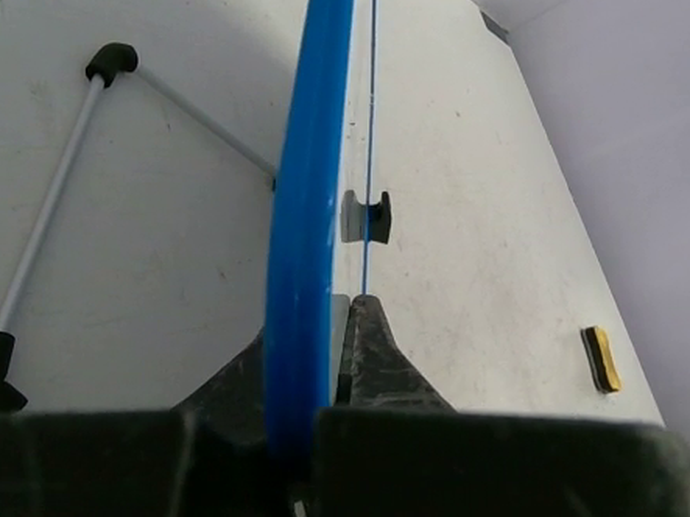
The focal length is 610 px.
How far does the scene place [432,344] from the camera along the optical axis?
1.288 feet

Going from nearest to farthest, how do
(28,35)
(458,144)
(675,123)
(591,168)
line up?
(28,35) < (458,144) < (675,123) < (591,168)

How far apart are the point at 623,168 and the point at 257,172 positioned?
2.570 ft

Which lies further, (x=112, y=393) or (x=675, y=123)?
(x=675, y=123)

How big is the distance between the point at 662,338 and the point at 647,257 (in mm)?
125

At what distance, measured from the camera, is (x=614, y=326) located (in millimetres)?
844

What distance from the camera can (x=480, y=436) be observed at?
1.31 inches

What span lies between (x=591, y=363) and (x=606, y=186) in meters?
0.37

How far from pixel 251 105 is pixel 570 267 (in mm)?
560

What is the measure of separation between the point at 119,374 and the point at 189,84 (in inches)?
5.68

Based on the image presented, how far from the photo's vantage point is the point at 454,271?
0.46 meters

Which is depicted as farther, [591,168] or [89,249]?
[591,168]

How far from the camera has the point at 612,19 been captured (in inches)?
36.08

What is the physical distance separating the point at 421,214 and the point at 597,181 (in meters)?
0.61

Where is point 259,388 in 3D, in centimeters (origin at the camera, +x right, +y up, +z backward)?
(-1.2, -1.8, -8.8)

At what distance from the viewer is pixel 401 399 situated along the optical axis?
0.08 meters

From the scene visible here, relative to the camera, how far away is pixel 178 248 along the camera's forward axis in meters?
0.25

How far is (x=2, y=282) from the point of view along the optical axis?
184 mm

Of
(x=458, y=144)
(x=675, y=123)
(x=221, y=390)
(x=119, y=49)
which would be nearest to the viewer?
(x=221, y=390)

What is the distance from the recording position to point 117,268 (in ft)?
0.72

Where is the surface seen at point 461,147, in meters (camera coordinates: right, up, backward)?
(0.112, 0.106, -0.579)

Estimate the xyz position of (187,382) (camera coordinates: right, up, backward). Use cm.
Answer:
(-5.8, -4.5, -22.7)
